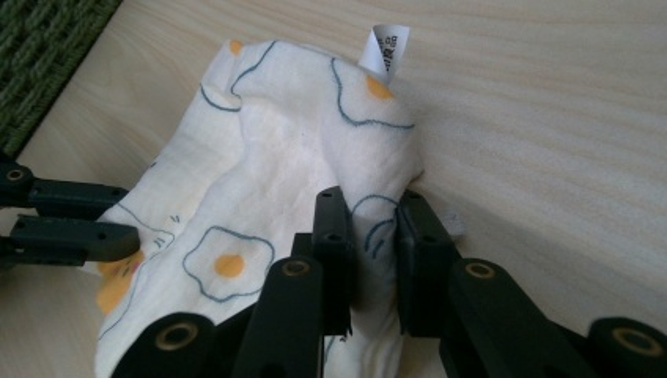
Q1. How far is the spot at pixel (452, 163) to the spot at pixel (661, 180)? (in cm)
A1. 5.2 cm

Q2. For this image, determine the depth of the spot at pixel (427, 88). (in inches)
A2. 4.9 in

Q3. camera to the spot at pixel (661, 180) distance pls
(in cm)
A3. 8.7 cm

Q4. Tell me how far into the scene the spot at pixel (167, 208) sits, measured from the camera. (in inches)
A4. 5.4 in

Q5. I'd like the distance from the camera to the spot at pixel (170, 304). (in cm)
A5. 10.8 cm

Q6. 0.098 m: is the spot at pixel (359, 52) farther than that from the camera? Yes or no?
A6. yes

